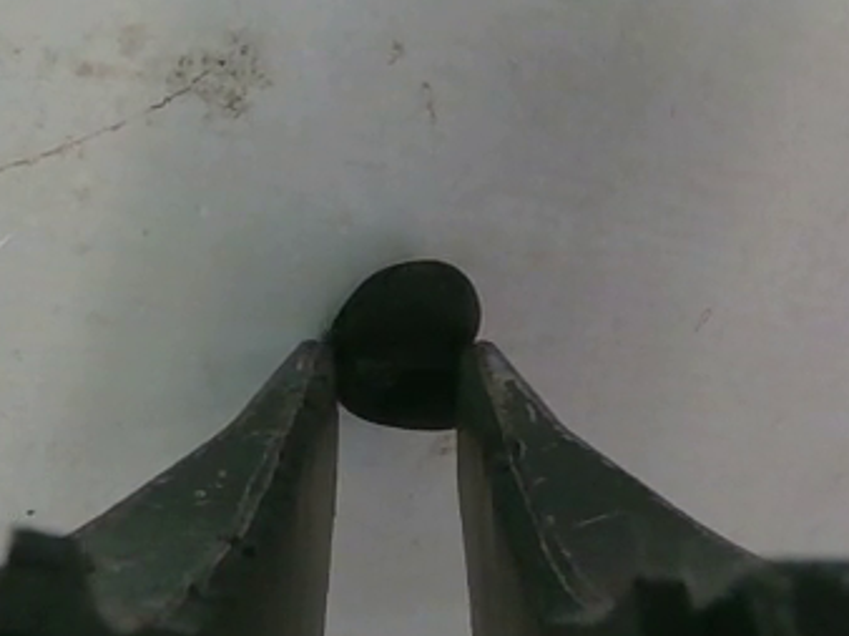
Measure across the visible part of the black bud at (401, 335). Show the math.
Physical size ≈ 2.4 cm
Edges: (381, 422), (420, 261)
Apparent size = √((420 − 381)² + (422 − 261)²) = 166 px
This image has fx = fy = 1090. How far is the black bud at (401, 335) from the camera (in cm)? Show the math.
Depth = focal length × physical size ÷ apparent size = 1090 × 2.4 ÷ 166 = 15.8 cm
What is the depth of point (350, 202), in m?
0.147
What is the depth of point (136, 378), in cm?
14.0
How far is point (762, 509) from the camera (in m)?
0.220
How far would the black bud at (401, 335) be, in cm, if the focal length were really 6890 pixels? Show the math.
Depth = focal length × physical size ÷ apparent size = 6890 × 2.4 ÷ 166 = 99.6 cm
